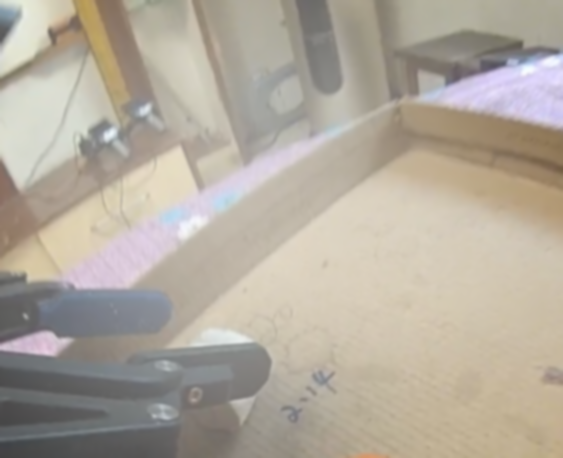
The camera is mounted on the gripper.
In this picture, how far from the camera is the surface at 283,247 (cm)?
26.5 centimeters.

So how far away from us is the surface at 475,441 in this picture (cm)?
14.8 centimeters.

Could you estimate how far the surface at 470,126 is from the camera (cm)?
28.5 centimeters.

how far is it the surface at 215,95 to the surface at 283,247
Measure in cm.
176.4 centimeters.

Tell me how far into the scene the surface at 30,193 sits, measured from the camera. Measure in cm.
171.5 centimeters.

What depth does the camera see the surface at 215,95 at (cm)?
192.4 centimeters.

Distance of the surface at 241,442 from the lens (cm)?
17.3 centimeters.

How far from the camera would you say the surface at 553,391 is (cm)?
15.5 centimeters.

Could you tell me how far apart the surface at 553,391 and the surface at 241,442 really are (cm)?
11.8 centimeters.

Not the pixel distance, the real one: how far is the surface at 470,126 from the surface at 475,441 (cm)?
19.9 centimeters.

